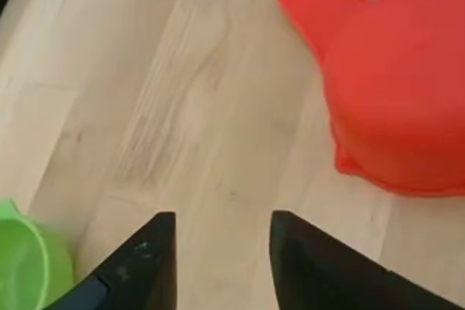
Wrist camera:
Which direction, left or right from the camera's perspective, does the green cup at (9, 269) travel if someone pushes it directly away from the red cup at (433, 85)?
Left.
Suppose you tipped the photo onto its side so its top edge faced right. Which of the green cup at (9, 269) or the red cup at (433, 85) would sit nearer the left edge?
The green cup.
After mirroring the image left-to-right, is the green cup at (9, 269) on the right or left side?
Right.
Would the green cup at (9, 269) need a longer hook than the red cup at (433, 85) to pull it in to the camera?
Yes.
